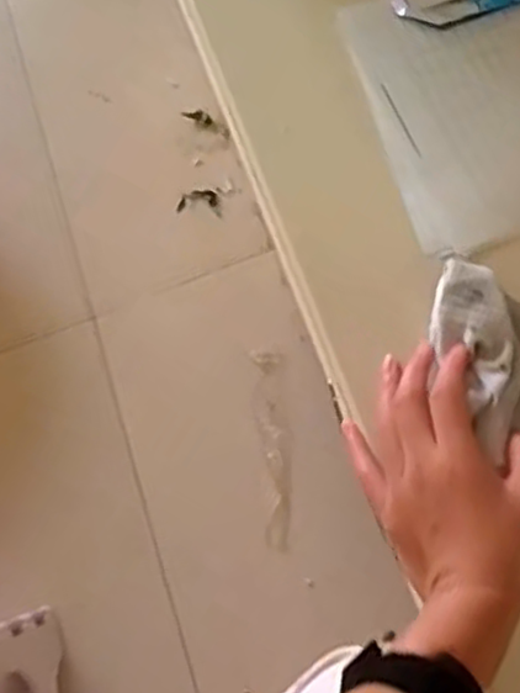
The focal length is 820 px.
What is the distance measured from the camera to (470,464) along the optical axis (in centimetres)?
44.0

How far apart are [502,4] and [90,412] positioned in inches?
22.01

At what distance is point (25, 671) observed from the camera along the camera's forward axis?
73.9 cm

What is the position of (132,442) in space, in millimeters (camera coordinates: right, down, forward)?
(-120, 89, 849)

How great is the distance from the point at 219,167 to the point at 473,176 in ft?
1.420

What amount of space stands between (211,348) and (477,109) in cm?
39.7

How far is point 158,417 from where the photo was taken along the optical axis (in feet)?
2.795

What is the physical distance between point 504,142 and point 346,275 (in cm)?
14.5

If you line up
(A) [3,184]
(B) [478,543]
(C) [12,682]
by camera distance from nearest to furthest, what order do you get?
1. (B) [478,543]
2. (C) [12,682]
3. (A) [3,184]

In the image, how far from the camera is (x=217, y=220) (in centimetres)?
91.3

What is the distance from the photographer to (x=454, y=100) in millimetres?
564

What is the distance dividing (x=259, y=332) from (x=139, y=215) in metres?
0.195

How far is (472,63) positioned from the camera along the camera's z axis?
1.866 feet

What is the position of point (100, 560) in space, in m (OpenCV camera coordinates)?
(-0.144, 0.195, 0.835)

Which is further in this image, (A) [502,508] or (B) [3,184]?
(B) [3,184]

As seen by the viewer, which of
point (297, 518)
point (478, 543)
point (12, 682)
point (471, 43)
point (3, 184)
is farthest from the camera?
point (3, 184)

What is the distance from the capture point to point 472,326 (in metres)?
0.477

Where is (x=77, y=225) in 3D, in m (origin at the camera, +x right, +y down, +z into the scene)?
(-0.193, -0.133, 0.904)

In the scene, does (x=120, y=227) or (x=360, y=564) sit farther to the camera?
(x=120, y=227)

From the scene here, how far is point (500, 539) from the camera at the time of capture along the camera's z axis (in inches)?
16.60

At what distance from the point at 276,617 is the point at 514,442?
0.400m

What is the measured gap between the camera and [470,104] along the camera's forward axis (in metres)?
0.560

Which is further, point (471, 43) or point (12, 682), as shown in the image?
point (12, 682)
